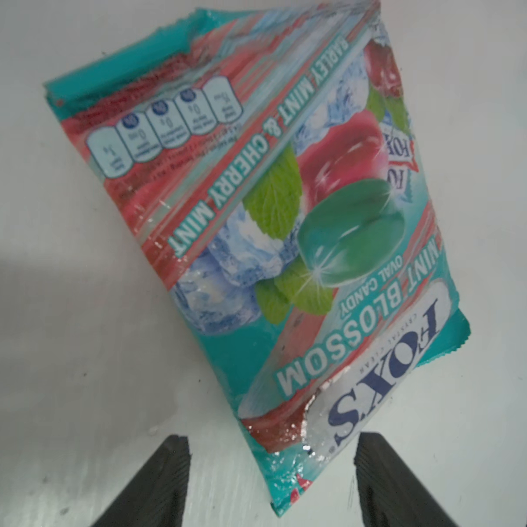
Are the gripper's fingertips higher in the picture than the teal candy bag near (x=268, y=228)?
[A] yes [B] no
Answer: [B] no
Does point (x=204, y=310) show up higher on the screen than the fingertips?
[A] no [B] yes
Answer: [B] yes
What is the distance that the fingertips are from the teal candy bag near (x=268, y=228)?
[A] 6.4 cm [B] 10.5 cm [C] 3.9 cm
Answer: [A] 6.4 cm
